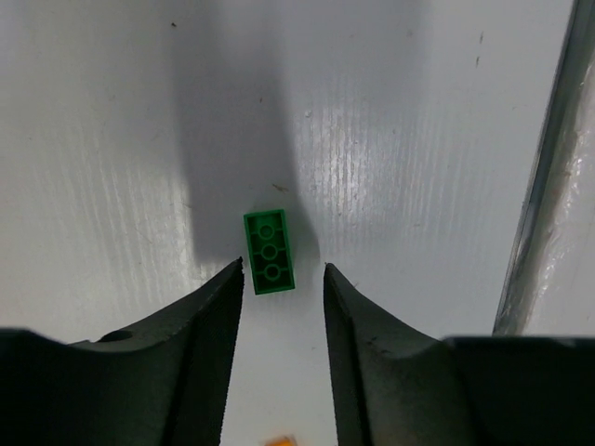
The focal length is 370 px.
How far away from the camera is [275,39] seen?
0.123m

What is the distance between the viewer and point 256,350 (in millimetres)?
178

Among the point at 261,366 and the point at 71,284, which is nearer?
the point at 71,284

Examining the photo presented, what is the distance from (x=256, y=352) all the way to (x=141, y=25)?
145mm

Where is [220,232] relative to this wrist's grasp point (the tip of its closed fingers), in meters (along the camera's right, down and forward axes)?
(-0.025, -0.015, 0.001)

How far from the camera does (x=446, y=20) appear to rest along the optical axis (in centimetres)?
12.7

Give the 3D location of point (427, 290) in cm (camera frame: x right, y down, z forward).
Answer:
(6.3, 3.1, 17.4)

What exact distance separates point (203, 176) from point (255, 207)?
24 millimetres

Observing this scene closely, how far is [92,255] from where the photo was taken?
0.486ft

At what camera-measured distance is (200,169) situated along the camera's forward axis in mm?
139

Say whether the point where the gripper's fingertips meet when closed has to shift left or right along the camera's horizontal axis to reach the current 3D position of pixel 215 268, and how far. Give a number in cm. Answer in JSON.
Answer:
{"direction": "left", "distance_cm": 2.9}

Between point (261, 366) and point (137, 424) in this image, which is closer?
point (137, 424)

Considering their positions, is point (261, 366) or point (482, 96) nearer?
point (482, 96)

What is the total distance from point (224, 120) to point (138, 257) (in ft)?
0.222

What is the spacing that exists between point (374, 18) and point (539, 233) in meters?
0.122

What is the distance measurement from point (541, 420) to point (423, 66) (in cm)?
12.9

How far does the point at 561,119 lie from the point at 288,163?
11.3cm

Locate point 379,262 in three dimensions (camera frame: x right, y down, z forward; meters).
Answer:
(0.038, 0.017, 0.165)

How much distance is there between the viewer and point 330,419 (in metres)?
0.205

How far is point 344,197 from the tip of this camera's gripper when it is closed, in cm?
3.9

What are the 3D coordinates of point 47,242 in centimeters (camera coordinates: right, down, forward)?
(-9.9, 0.7, 14.4)

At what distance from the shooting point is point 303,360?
18.4 cm

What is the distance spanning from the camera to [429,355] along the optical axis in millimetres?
38

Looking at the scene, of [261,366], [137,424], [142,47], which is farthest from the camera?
[261,366]

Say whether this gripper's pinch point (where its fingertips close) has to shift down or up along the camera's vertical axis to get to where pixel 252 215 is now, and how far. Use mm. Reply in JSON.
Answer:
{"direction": "up", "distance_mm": 22}

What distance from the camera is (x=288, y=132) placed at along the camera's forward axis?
13.6cm

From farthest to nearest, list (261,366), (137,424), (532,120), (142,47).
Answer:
(261,366) → (532,120) → (142,47) → (137,424)
